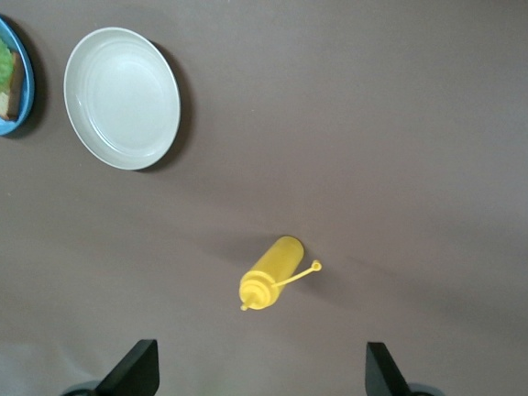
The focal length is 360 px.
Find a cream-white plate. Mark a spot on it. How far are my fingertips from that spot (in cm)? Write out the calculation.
Where the fingertips would meet: at (266, 350), depth ~ 16.4 cm
Cream-white plate: at (123, 103), depth ~ 54.0 cm
Forward = object depth - fingertip depth = 54.0 - 16.4 = 37.6 cm
Right of the fingertips ~ -24.4 cm
Down from the fingertips ~ -24.1 cm
Total distance = sqrt(forward**2 + right**2 + down**2) = sqrt(37.6**2 + (-24.4)**2 + (-24.1)**2) = 50.9 cm
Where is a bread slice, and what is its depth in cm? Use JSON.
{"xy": [6, 101], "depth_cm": 57.6}
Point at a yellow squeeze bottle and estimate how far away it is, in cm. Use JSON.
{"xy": [263, 283], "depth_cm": 40.4}
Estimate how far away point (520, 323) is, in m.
0.484
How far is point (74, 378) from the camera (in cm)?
76.3
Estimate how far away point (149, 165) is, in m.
0.566
